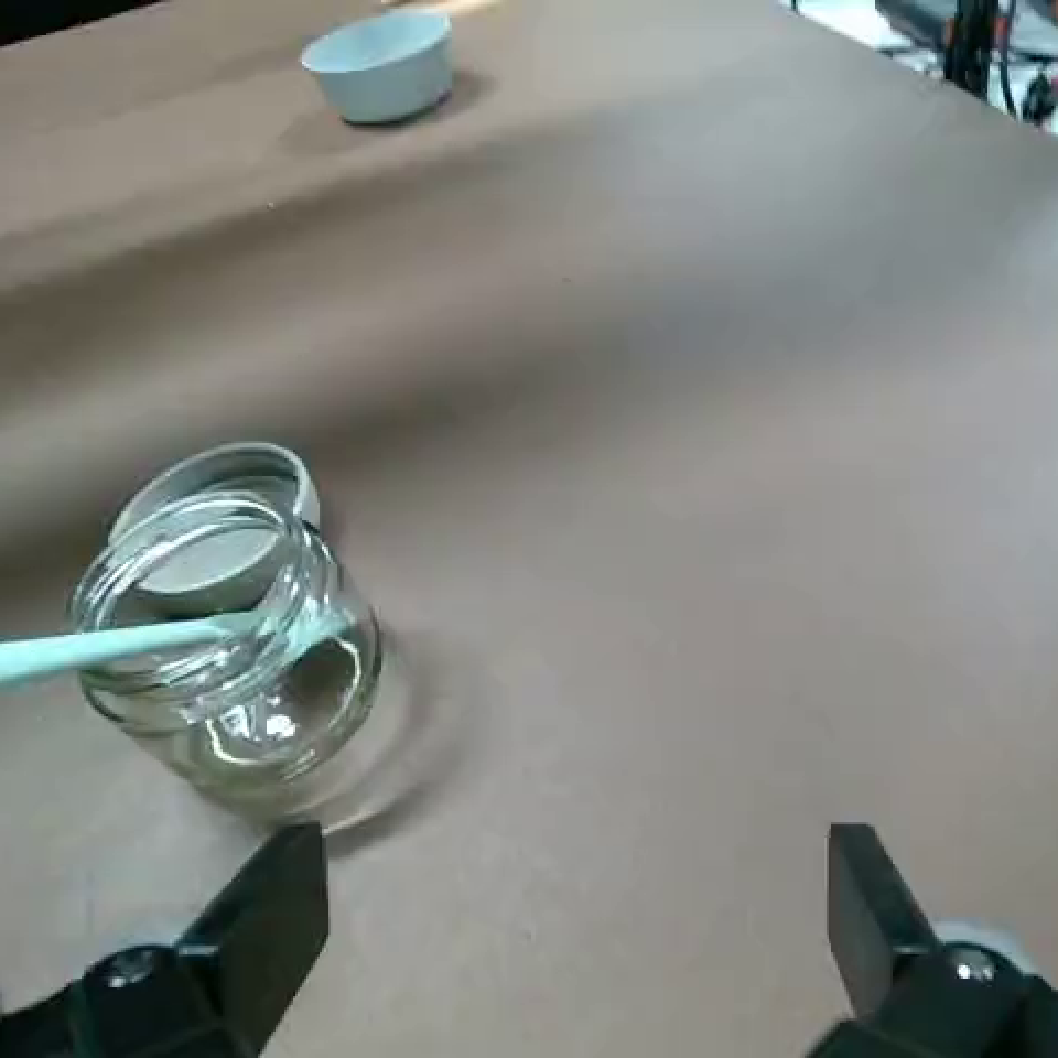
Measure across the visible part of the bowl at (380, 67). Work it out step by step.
True size: about 10.8 cm
Opposite edges: (305, 67), (450, 67)
Size in pixels = 450 - 305 = 145 px
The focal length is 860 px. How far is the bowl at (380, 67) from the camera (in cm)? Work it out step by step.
Depth = focal length * true size / size in pixels = 860 * 10.8 / 145 = 64.1 cm
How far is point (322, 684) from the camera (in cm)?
27.7
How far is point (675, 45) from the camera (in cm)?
67.2
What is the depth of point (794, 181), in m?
0.499
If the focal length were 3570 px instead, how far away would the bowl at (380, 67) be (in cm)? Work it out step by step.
Depth = focal length * true size / size in pixels = 3570 * 10.8 / 145 = 265.9 cm
